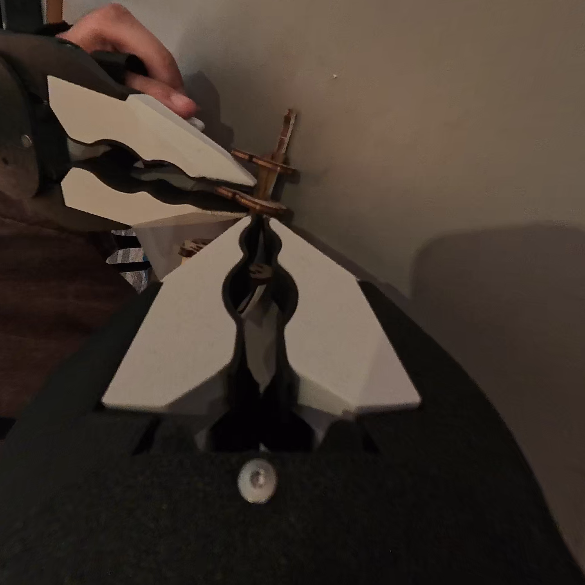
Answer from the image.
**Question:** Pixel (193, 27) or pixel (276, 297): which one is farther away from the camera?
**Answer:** pixel (193, 27)

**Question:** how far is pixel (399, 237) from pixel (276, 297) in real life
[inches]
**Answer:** 2.0 in

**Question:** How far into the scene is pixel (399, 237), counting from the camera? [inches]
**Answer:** 4.7 in

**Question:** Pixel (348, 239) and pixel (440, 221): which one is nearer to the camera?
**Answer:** pixel (440, 221)

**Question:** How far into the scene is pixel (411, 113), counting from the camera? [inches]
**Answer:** 4.3 in

